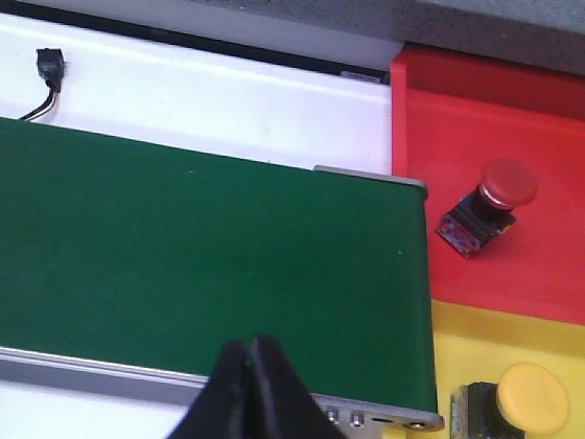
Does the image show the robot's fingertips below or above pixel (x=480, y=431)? above
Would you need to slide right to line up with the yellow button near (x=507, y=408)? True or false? true
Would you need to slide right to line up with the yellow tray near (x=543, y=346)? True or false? true
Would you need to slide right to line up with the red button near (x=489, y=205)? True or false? true
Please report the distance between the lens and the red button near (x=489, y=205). 35.7 centimetres
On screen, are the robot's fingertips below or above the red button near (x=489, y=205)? below
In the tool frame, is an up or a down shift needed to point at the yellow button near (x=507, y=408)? down
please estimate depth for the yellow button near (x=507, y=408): 27.4 centimetres
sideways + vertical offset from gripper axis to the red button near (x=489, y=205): 16.2 centimetres to the right, 3.3 centimetres down
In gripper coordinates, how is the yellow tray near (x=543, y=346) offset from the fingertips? 20.4 centimetres to the right, 12.9 centimetres down, 22.0 centimetres forward
